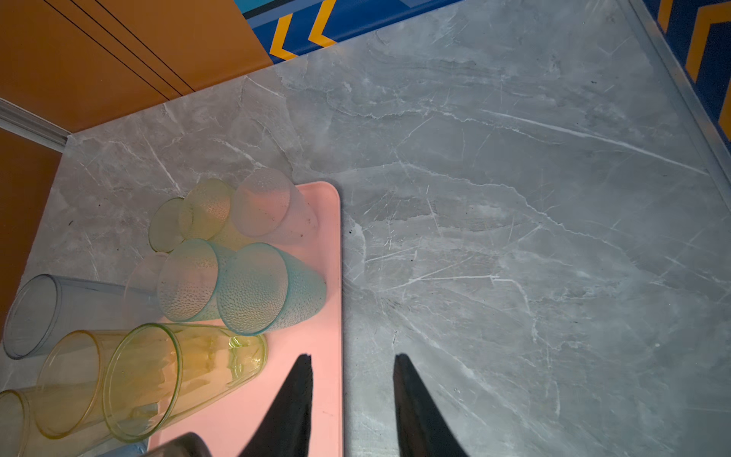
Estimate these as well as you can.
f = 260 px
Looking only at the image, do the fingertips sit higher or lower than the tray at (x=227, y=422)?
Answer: higher
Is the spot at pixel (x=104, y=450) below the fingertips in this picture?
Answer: yes
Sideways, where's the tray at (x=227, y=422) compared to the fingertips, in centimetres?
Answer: left: 16.8 cm
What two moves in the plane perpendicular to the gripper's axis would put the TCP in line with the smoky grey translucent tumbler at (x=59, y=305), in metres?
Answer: left: 0.323 m and down: 0.110 m
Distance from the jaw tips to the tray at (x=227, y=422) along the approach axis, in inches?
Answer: 4.8 in
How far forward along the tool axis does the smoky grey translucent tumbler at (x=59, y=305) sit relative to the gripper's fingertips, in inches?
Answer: 5.7 in
